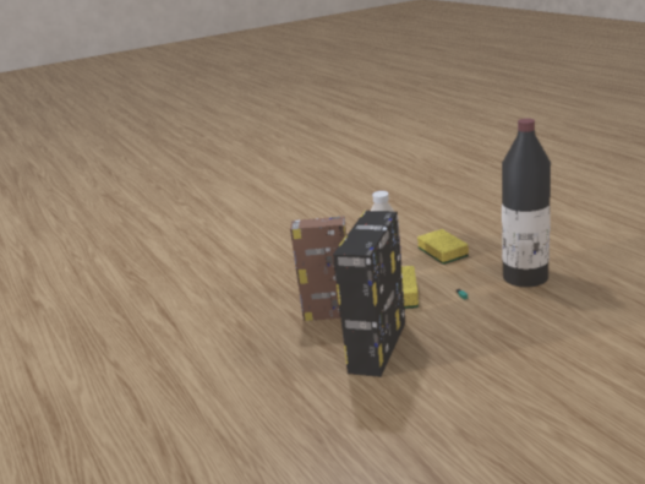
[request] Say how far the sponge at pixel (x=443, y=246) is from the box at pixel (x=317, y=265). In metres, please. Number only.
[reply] 0.33
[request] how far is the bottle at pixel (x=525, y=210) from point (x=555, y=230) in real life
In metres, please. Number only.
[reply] 0.31
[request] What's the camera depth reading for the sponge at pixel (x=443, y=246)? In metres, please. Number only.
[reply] 1.52
